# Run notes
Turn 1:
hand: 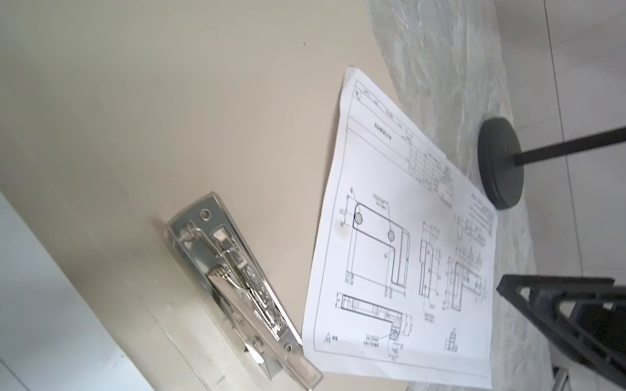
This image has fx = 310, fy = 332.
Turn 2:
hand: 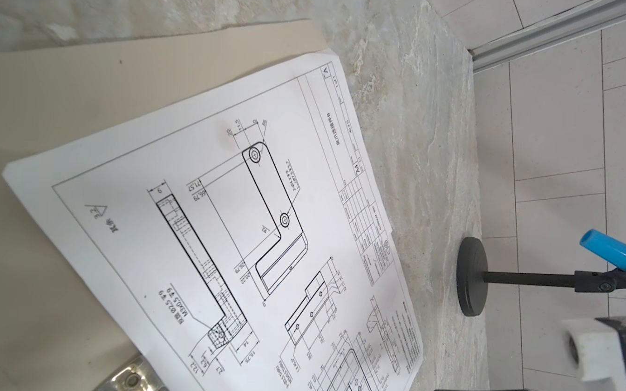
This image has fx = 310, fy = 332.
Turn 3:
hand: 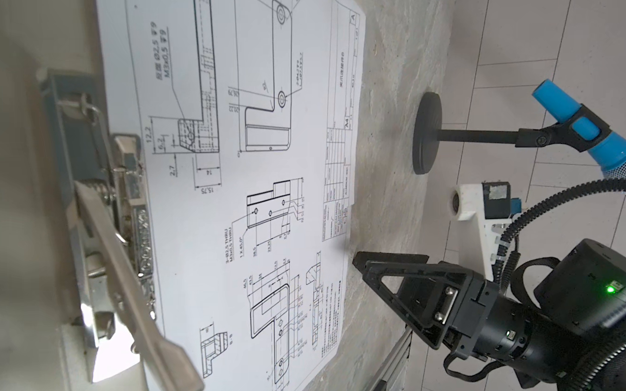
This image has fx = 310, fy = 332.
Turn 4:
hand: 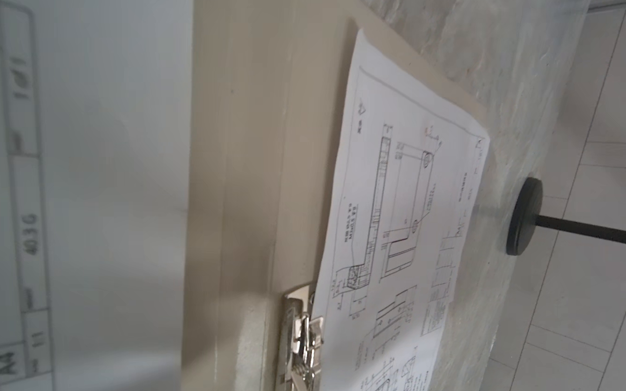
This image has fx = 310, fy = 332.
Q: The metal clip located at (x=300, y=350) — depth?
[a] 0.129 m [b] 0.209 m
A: [a]
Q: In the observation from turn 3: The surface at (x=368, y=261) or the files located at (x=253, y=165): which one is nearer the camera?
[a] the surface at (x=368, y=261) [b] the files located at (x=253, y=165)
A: [b]
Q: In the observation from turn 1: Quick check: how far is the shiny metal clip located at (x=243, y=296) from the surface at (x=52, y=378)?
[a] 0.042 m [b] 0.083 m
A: [b]
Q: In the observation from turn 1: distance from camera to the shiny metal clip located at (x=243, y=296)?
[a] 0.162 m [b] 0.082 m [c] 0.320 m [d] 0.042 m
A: [a]
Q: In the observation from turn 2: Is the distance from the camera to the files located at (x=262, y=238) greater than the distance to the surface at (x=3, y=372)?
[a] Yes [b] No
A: [a]
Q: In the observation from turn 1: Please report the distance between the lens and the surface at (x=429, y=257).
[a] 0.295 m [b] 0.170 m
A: [a]
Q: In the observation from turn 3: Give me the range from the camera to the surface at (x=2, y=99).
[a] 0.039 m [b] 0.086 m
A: [b]
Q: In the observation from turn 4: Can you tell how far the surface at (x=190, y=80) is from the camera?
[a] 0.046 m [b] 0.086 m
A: [b]
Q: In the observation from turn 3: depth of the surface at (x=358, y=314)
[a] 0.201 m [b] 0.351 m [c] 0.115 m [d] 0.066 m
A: [b]
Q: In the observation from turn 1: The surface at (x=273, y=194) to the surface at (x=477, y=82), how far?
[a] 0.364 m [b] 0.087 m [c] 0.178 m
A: [a]
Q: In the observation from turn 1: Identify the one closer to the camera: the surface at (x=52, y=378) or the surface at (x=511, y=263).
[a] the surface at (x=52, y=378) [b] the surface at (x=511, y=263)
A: [a]
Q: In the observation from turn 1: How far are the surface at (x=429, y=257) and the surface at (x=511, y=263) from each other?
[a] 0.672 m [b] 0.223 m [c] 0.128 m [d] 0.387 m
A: [b]
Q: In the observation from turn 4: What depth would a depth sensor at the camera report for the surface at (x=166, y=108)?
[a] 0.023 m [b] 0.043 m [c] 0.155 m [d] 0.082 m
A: [d]
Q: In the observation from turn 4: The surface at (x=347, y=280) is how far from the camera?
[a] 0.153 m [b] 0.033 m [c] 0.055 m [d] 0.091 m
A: [a]
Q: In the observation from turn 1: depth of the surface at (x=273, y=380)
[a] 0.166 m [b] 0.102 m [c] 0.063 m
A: [a]
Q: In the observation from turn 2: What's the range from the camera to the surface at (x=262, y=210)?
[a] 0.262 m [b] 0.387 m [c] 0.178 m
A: [c]
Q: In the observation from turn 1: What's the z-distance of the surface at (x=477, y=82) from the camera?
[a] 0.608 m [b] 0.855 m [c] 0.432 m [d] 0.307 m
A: [c]
